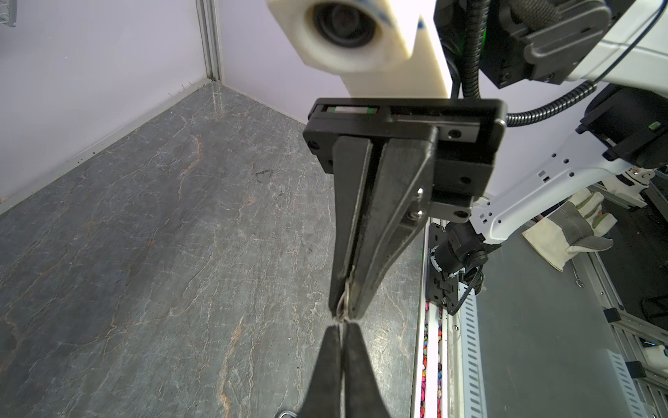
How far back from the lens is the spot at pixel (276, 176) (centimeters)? 55.8 centimeters
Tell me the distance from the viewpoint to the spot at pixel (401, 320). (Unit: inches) 17.5 inches
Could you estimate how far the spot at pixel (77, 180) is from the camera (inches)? 16.7 inches
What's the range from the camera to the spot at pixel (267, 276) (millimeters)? 424 millimeters
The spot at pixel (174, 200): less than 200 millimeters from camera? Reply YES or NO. NO
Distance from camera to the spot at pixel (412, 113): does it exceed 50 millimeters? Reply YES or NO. YES
